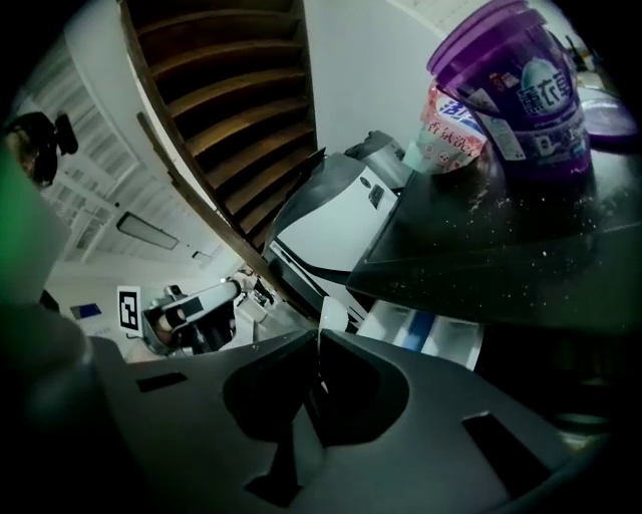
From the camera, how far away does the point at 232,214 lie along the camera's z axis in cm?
115.8

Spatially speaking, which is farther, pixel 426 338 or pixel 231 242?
pixel 231 242

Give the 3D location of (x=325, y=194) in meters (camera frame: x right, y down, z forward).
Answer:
(0.019, -0.186, 0.437)

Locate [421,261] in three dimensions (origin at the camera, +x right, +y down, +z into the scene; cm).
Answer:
(12.0, 0.7, 15.8)

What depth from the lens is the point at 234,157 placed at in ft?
3.200

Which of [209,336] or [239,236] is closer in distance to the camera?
[209,336]

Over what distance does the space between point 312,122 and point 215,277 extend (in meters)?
4.378

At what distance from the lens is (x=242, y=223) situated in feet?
4.485

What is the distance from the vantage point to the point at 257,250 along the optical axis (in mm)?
1619

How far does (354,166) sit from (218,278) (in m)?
4.635

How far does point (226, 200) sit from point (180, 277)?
2854mm

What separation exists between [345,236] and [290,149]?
1.426 m

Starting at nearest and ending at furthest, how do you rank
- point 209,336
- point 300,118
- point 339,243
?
point 209,336
point 339,243
point 300,118

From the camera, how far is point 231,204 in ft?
3.754

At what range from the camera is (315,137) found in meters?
1.402

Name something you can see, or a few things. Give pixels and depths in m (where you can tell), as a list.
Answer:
- scoop (331, 316)
- drawer (426, 336): 0.143 m

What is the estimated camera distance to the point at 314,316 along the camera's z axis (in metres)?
1.555

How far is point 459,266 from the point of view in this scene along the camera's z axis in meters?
0.112
